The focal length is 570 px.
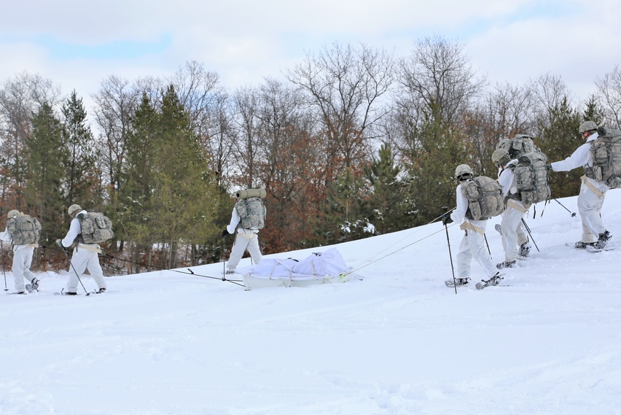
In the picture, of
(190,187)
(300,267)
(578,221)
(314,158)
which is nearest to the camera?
(300,267)

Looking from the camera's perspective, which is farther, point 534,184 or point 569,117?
point 569,117

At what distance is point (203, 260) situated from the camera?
3611cm

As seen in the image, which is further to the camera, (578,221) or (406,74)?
(406,74)

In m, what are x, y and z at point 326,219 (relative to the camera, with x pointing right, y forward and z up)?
(0.78, 27.06, -0.59)

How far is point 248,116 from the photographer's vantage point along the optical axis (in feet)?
145

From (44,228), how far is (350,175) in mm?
16689

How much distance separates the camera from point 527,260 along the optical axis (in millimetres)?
10137

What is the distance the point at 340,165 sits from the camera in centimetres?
3781

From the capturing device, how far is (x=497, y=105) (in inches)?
1810

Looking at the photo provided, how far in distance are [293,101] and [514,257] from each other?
116ft

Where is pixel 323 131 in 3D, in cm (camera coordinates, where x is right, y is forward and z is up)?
(92, 3871, 518)

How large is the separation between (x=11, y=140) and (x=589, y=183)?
39090mm

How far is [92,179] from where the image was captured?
3330 cm

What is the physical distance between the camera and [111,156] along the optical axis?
43059mm

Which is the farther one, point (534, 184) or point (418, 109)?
point (418, 109)

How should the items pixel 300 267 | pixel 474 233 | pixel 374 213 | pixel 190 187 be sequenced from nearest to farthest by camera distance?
pixel 474 233 < pixel 300 267 < pixel 374 213 < pixel 190 187

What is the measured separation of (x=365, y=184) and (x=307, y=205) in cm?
1119

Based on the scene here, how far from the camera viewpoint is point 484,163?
3447 cm

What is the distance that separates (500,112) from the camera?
146 ft

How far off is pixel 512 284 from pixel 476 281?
2.29 feet

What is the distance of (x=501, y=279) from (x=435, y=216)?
17.3m

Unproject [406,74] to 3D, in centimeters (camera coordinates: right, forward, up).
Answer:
(742, 4374, 1032)
